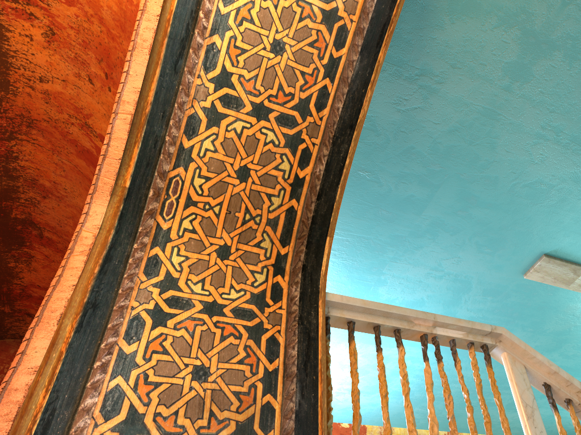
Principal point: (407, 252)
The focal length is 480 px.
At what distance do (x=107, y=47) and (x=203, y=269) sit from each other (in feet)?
7.02

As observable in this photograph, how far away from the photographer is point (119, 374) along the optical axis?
75.9 inches

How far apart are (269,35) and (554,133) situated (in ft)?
7.50

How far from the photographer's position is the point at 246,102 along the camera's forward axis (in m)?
2.59

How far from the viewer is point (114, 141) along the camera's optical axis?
2355 mm

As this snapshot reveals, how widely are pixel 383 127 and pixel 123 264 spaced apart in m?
1.98

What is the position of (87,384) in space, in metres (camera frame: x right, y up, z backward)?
(-1.21, -0.51, -1.85)

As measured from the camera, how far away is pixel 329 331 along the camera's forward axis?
267 cm

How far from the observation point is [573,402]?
127 inches

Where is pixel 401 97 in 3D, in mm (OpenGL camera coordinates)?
(-58, 1093, -3404)

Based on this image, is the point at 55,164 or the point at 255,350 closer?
the point at 255,350

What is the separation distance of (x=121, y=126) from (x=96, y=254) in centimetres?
64

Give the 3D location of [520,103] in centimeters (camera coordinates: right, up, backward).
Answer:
(82, 110, -357)

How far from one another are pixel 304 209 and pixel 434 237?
190 cm

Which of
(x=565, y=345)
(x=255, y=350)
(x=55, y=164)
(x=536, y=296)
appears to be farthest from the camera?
(x=565, y=345)

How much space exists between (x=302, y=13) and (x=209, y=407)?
79.2 inches

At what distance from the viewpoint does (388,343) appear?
566 cm

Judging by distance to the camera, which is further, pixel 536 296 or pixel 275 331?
pixel 536 296

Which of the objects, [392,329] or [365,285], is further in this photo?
[365,285]

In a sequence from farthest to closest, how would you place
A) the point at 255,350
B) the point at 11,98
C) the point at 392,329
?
the point at 11,98
the point at 392,329
the point at 255,350

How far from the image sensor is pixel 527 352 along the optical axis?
3226 mm

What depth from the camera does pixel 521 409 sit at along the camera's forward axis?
9.68 feet

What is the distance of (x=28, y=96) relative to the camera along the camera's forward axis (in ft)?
12.6
